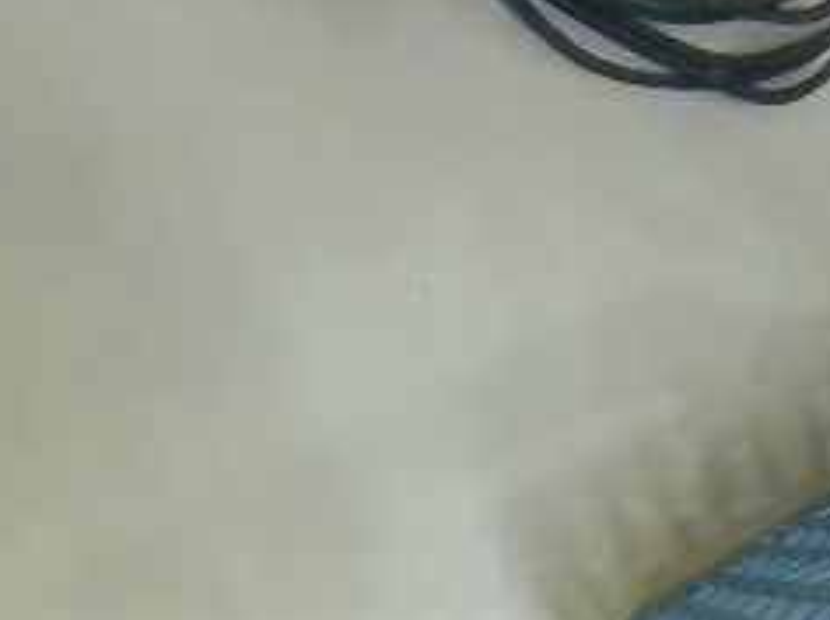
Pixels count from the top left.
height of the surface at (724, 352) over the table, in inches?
roughly 0.0 inches
